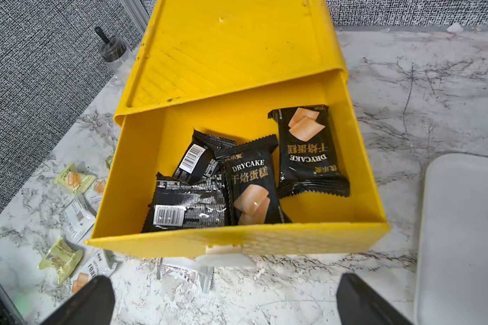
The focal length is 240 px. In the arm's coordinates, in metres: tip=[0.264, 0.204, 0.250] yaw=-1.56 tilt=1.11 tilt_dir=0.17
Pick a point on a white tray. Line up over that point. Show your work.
White tray: at (480, 228)
Spot straight below the gripper: (289, 323)
Offset right in the image ≈ 0.224 m
Offset up in the image ≈ 0.082 m
Image right, in the arm's axes = (cos(yaw), sin(yaw)) = (cos(-1.56), sin(-1.56)) = (0.011, -1.000)
Image up, in the arm's axes = (-sin(yaw), cos(yaw)) = (1.000, 0.011)
Move = offset right × image right + offset up × image up = 0.224 × (0.011, -1.000) + 0.082 × (1.000, 0.011) = (0.084, -0.223) m
New position = tip + move = (0.264, 0.204) + (0.084, -0.223) = (0.348, -0.019) m
Distance to move = √(0.084² + (-0.223)²) = 0.238 m
Lined up already (within 0.02 m)? 0.238 ≥ 0.02, so no
